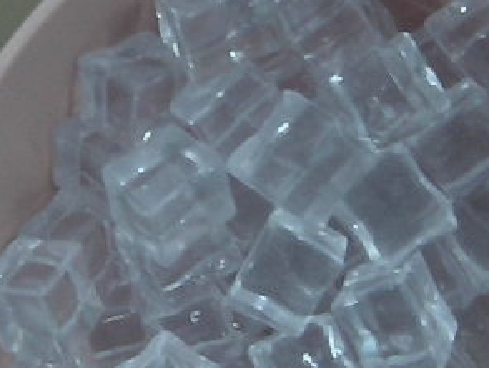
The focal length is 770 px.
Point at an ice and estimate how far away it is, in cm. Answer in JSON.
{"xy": [395, 318], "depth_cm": 18.9}
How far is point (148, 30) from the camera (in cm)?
18.7
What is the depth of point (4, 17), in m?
0.268
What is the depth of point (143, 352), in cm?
19.2
